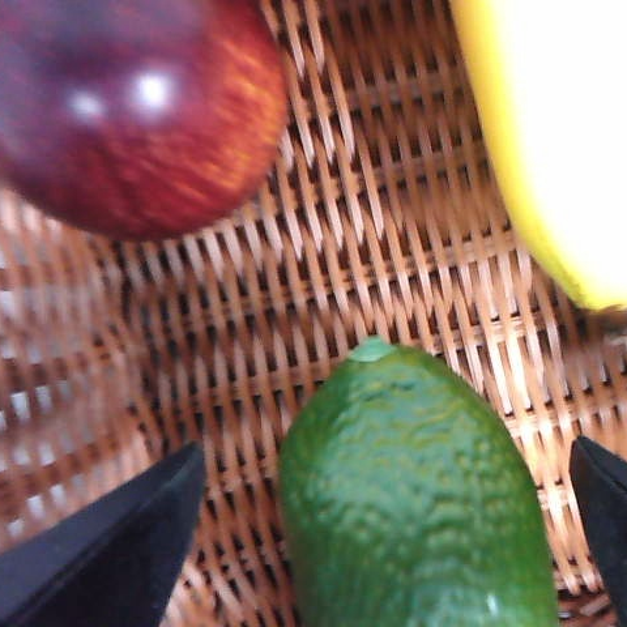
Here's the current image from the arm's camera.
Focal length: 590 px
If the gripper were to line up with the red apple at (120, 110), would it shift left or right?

left

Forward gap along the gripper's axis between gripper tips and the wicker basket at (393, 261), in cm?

5

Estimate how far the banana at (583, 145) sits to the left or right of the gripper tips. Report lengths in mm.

37 to the right

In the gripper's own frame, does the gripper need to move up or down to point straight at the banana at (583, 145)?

up

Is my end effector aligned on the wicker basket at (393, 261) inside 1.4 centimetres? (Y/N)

N

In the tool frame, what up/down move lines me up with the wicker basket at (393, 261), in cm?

3 up

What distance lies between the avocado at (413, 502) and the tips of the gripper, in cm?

2

